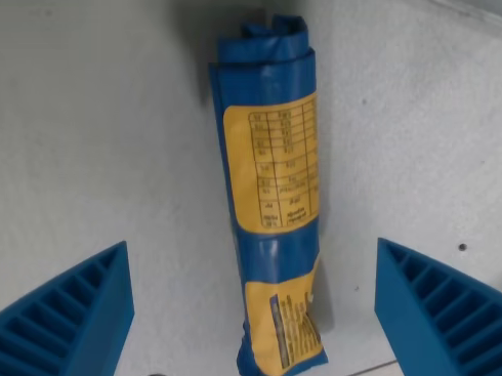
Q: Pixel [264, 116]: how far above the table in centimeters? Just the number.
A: 3.3
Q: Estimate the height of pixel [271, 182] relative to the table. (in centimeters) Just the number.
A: 3.4
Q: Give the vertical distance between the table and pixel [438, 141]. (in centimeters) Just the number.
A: 0.0
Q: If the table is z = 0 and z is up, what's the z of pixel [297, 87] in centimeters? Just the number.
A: 3.3
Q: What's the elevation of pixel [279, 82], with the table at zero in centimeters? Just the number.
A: 3.4
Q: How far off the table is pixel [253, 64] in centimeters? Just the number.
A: 3.1
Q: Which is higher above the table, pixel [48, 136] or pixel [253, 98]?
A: pixel [253, 98]
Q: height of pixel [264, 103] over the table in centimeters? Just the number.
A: 3.3
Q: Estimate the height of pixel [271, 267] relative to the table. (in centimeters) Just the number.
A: 3.3
